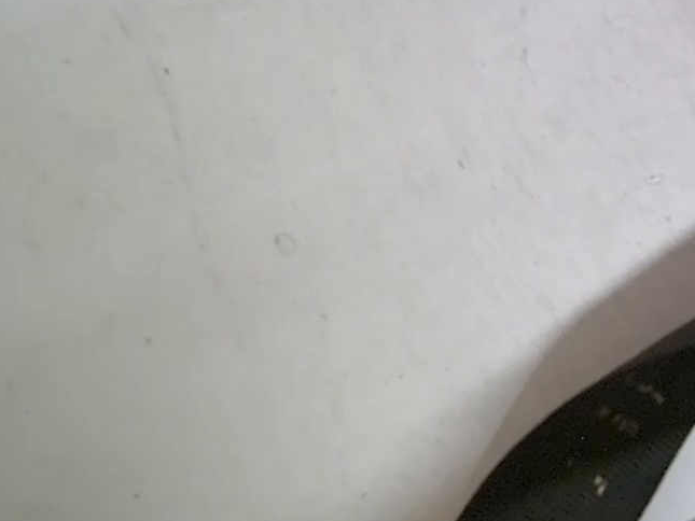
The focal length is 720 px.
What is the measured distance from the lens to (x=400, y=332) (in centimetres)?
11.9

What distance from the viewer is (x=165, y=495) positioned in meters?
0.120

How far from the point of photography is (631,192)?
11.7 centimetres

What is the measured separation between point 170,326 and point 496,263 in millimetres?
50

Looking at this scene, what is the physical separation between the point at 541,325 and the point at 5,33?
0.094m

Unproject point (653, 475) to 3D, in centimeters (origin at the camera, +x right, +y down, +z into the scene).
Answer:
(4.7, 3.1, 10.3)

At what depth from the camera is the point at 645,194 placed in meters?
0.116

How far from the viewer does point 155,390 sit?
0.123 metres

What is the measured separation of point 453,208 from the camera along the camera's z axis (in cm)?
12.2

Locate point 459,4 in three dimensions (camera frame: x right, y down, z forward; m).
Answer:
(0.020, -0.042, 0.131)

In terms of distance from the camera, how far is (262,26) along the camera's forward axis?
136mm

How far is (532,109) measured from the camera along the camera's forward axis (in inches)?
4.87

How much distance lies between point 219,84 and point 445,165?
38mm

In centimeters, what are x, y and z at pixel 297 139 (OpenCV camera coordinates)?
(-0.6, -1.8, 13.0)

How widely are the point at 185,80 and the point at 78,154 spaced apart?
1.9 centimetres

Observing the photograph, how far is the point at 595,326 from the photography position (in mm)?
113

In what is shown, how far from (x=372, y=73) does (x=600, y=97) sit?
3.9 centimetres
